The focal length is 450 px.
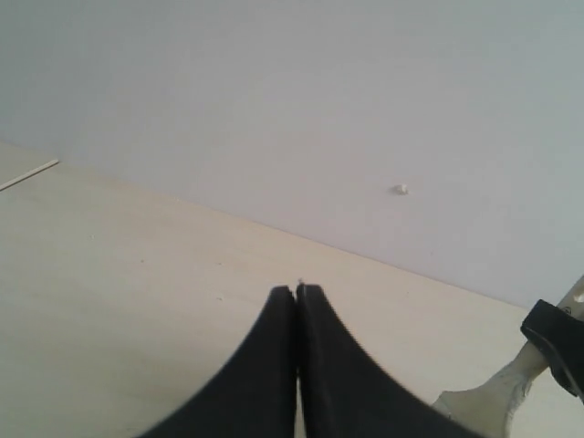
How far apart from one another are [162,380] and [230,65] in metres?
0.409

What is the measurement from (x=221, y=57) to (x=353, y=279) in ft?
1.171

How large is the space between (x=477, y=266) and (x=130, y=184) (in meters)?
0.559

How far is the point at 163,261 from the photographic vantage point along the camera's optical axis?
53.7cm

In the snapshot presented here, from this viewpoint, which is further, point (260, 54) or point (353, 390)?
point (260, 54)

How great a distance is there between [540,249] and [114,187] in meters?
0.651

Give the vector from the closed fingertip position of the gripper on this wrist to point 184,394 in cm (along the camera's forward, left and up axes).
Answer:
(25.1, 8.8, -12.8)

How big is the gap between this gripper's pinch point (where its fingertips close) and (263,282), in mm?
449

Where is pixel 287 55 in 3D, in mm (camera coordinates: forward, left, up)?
(601, 4, 191)

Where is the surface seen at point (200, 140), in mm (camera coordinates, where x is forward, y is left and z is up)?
(661, 133, 86)

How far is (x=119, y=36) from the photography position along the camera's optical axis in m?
0.608

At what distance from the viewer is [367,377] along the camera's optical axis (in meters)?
0.074

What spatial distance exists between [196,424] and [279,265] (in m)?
0.554

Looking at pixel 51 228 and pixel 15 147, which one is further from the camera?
pixel 15 147

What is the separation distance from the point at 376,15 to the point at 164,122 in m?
0.326

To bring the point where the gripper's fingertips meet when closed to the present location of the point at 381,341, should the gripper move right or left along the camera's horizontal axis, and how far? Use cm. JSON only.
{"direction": "right", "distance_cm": 10.4}

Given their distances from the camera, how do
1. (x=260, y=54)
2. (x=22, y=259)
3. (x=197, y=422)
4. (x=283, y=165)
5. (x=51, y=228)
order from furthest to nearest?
(x=283, y=165) > (x=260, y=54) > (x=51, y=228) > (x=22, y=259) > (x=197, y=422)

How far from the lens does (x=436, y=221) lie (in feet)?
2.243

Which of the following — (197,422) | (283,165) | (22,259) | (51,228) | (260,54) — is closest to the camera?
(197,422)

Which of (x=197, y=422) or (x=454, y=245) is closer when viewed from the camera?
(x=197, y=422)

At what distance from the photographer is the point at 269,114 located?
2.087ft

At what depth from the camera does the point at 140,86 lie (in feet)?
2.082

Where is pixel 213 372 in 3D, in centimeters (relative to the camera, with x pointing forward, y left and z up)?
(40.1, 6.9, -15.5)

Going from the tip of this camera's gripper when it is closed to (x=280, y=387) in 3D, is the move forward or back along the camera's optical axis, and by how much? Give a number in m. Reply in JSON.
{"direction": "back", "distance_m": 0.047}

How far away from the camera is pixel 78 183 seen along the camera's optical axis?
2.152ft

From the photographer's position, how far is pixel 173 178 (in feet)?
2.263

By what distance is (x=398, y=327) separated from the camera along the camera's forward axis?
22.07 inches
